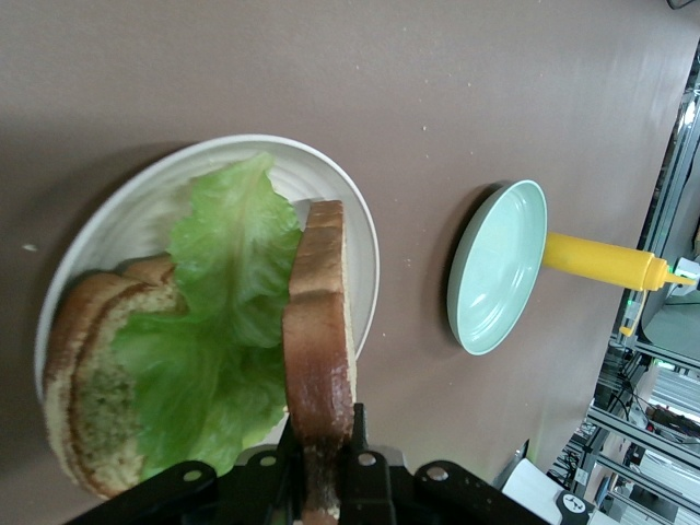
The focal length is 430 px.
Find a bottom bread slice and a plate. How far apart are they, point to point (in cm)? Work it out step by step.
Bottom bread slice: pixel (93, 382), depth ~ 16.6 cm
Plate: pixel (131, 207), depth ~ 18.2 cm
Difference in the image plane ~ 7.2 cm
Depth difference = 18.2 - 16.6 = 1.6 cm
Distance = sqrt(difference in the image plane**2 + depth difference**2) = sqrt(7.2**2 + 1.6**2) = 7.4 cm
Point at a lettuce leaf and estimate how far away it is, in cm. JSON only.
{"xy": [223, 329], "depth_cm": 20.1}
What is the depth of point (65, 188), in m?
0.178
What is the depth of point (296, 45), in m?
0.239
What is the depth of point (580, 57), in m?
0.536
